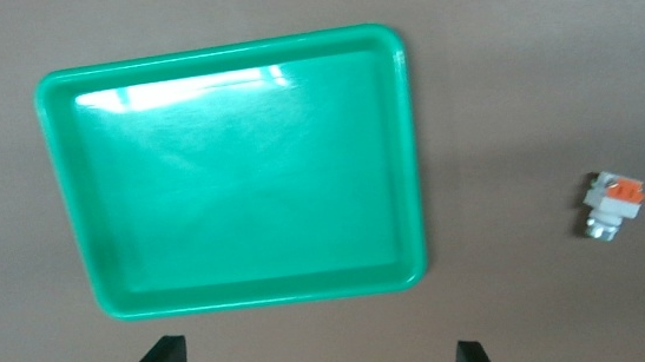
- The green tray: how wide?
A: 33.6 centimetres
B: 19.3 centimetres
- A
